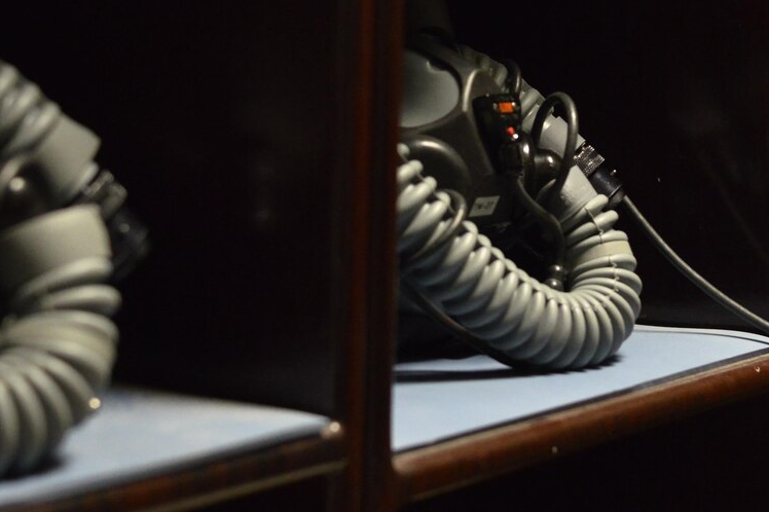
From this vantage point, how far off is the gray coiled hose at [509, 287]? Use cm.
195
